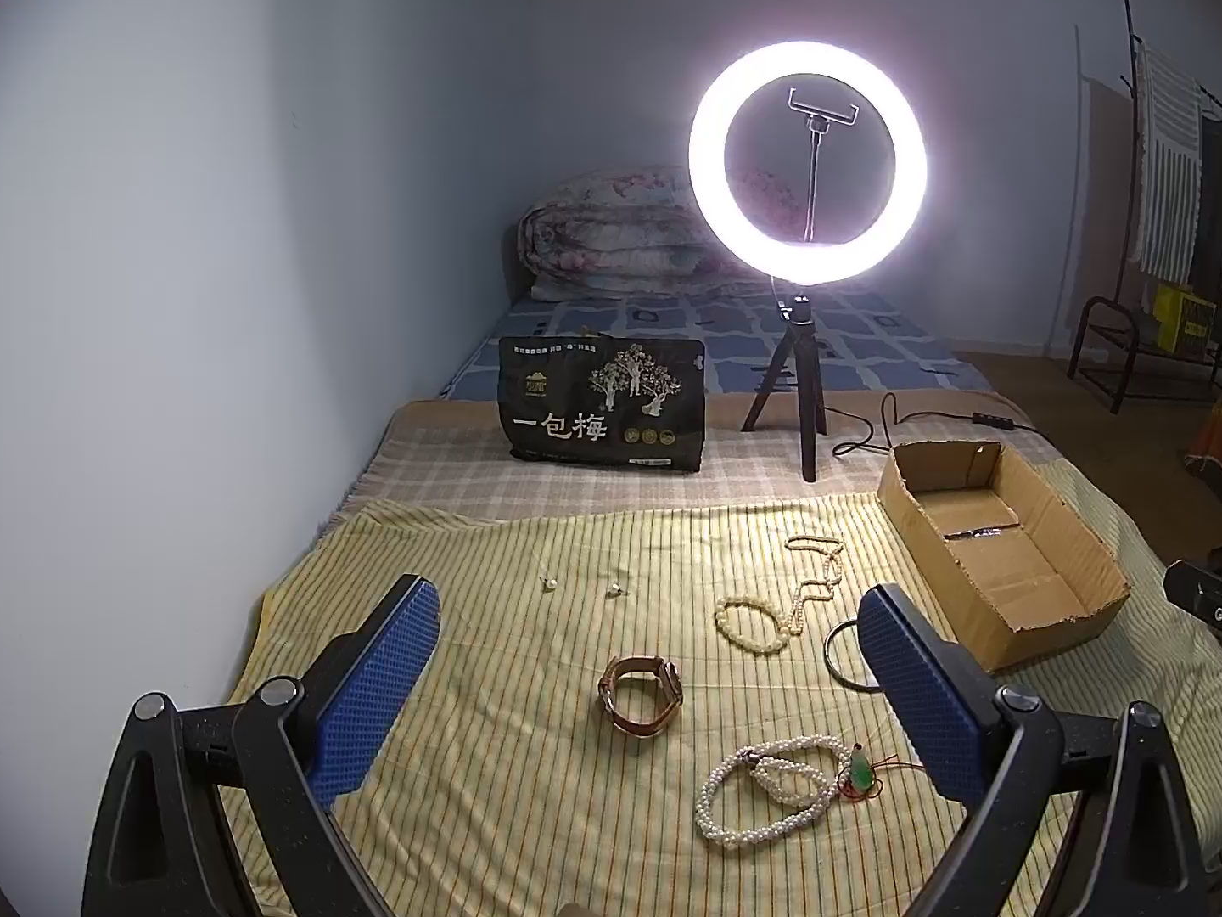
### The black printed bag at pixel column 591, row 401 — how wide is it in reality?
The black printed bag at pixel column 591, row 401: about 142 mm.

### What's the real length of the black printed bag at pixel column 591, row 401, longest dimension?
About 236 mm, I think.

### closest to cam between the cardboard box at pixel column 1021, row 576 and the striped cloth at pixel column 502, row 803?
I'd say the striped cloth.

